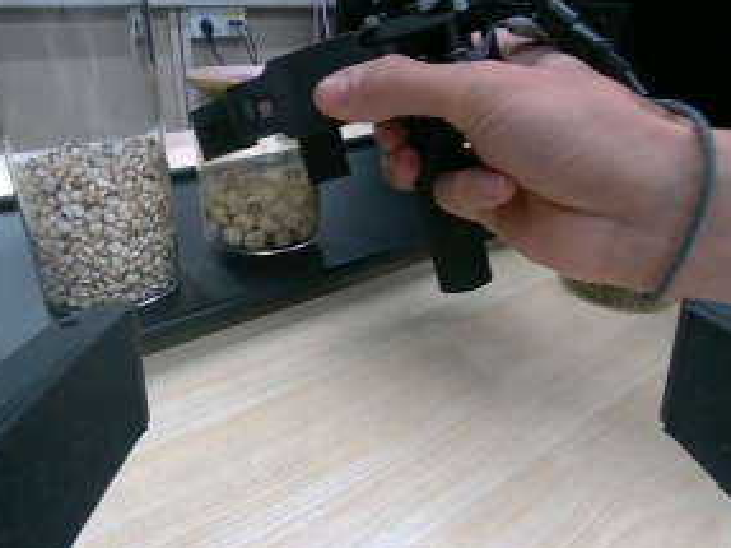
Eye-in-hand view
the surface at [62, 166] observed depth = 8.6 in
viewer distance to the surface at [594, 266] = 7.8 in
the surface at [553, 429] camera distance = 8.4 in
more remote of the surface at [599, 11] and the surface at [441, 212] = the surface at [599, 11]
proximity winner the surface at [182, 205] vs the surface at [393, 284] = the surface at [393, 284]
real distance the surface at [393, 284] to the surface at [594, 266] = 5.3 in
